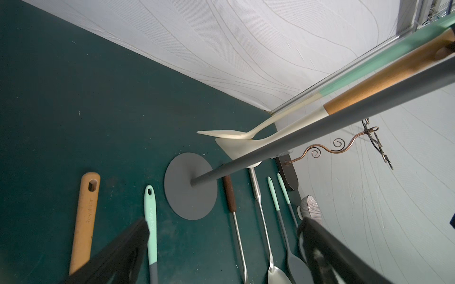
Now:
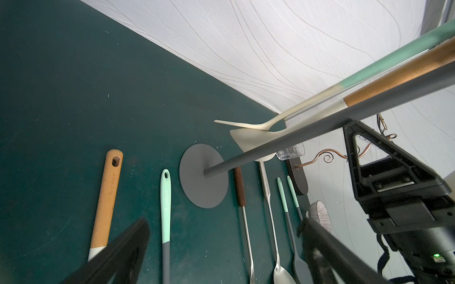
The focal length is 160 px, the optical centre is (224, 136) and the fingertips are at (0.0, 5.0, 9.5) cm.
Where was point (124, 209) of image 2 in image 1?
[104, 235]
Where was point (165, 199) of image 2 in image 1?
[150, 217]
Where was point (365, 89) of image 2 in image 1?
[344, 96]
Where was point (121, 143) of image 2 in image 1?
[97, 163]
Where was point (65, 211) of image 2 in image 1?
[35, 249]
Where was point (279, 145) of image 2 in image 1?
[265, 154]
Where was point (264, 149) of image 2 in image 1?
[252, 158]
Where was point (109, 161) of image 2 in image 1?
[85, 186]
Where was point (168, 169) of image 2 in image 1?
[151, 184]
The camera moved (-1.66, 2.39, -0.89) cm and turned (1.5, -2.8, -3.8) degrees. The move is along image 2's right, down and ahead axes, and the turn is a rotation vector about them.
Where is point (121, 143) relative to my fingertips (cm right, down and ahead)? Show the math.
Match in image 1: (97, 163)
Lens distortion: small
Corrected for the turn = (97, 163) rotated by (-1.5, 2.8, 3.8) degrees = (107, 158)
Parallax in y = 158 - 143 = 15 px
Pixels from centre = 158 - 136 = 22 px
Depth = (focal length * move down - pixels from centre * move ahead) / parallax = (160 * 2.39 - 22 * (-0.89)) / 15 = (382.4 - (-19.58)) / 15 = 401.98 / 15 = 26.8 cm
Right of the camera ~ -17.4 cm
Down from the camera ~ 1.0 cm
Offset = (right, down, depth) - fingertips = (-17.4, 1.0, 26.8) - (0.0, 5.0, 9.5) = (-17.4, -4.0, 17.3) cm
Would closing now pinch that exact spot? no
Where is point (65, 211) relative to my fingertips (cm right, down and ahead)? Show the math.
Match in image 1: (35, 249)
Lens distortion: small, but non-square pixels can throw off triangulation
Estimated depth ~ 20.0 cm
Right of the camera ~ -20.0 cm
Down from the camera ~ 8.9 cm
Offset = (right, down, depth) - fingertips = (-20.0, 8.9, 20.0) - (0.0, 5.0, 9.5) = (-20.0, 3.9, 10.5) cm
Would closing now pinch that exact spot? no
